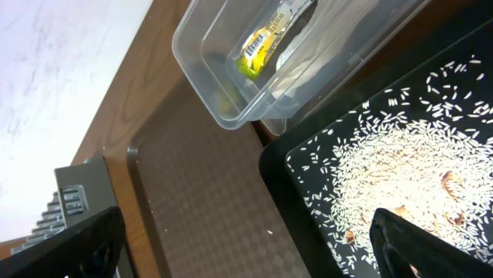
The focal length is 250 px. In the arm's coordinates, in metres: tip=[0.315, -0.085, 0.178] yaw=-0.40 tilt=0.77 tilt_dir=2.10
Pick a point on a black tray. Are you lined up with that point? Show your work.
Black tray: pixel (466, 22)
Going straight down, the gripper lands at: (361, 175)
Offset right in the image: about 0.074 m
Offset up in the image: about 0.125 m
Image right, in the arm's axes = (cos(yaw), sin(yaw)) = (cos(-0.40), sin(-0.40)) = (0.921, -0.389)
Image up, in the arm's axes = (-sin(yaw), cos(yaw)) = (0.389, 0.921)
Move = offset right * image right + offset up * image up = 0.074 * (0.921, -0.389) + 0.125 * (0.389, 0.921) = (0.117, 0.086) m
New position = tip + move = (0.315, -0.085) + (0.117, 0.086) = (0.432, 0.001) m
Distance to move = sqrt(0.117^2 + 0.086^2) = 0.145 m
Lined up (within 0.02 m)? 0.145 >= 0.02, so no
